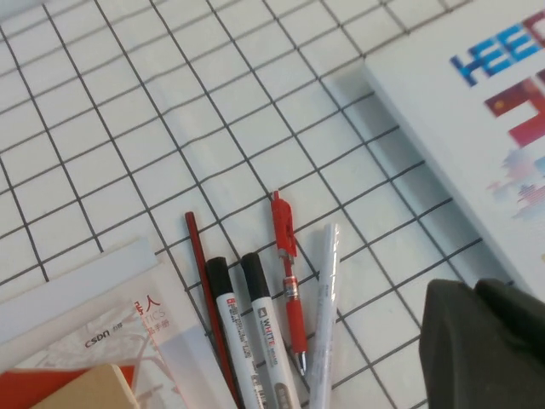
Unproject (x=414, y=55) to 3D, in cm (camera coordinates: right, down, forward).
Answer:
(12.3, -13.1, 43.7)

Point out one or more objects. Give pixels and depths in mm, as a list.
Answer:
- red gel pen [289, 282]: 395 mm
- white pen [323, 316]: 393 mm

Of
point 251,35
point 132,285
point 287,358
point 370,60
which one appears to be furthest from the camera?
point 251,35

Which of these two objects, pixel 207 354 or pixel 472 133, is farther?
pixel 472 133

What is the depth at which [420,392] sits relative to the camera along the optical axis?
37.0 centimetres

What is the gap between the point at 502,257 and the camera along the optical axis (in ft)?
1.243

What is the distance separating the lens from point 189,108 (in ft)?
1.544

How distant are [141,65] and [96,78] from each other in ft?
0.144

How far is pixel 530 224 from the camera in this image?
0.380 m

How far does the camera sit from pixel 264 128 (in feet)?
1.505

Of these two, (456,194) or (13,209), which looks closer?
(456,194)

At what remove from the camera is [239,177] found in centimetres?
44.3

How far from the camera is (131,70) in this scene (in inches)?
19.26

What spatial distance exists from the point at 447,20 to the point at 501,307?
40.8 centimetres

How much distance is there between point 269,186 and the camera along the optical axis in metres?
0.438

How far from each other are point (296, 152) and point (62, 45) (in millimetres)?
256

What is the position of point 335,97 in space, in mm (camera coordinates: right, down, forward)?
(61, -103, 465)

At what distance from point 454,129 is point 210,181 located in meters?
0.203
